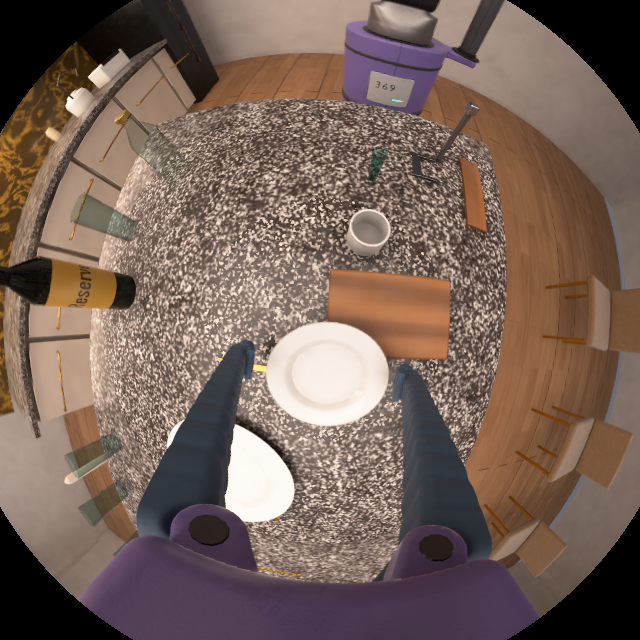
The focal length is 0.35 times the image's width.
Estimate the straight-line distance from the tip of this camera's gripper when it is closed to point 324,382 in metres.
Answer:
0.045

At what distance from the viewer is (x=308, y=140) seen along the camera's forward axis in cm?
34.7

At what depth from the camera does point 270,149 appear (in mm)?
349

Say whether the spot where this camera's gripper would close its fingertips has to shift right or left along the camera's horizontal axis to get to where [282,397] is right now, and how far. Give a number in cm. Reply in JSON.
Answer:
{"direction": "left", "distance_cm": 6.4}

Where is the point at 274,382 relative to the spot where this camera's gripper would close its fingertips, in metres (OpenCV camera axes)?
(-0.074, 0.025, 0.024)

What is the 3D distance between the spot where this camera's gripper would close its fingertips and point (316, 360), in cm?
2.8

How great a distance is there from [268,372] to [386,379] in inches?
6.79

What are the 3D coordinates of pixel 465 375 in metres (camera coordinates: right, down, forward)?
(0.266, 0.101, 0.339)

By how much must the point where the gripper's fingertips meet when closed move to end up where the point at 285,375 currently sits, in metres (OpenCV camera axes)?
(-0.057, 0.014, 0.024)

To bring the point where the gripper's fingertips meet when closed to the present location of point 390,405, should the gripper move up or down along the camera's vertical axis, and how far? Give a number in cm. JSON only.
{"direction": "down", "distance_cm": 7.6}

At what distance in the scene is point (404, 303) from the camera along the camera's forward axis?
319 mm

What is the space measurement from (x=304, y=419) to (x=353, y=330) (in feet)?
0.560

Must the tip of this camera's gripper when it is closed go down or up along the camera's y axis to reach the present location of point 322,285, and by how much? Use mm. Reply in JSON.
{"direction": "up", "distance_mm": 122}

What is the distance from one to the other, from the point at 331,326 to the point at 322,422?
167 mm

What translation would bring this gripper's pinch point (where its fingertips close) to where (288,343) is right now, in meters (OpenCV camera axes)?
(-0.049, -0.036, 0.003)

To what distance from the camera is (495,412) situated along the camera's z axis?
1.211 meters

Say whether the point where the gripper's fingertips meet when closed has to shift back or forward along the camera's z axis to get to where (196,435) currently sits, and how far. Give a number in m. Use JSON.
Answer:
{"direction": "back", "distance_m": 0.225}

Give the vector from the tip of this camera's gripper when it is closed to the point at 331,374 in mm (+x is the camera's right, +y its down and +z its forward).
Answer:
(11, 13, 30)

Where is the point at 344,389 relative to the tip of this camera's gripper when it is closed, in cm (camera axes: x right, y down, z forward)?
(3.2, 4.0, 3.8)

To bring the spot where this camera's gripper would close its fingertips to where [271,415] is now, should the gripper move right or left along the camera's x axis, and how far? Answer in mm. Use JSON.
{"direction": "left", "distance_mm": 89}
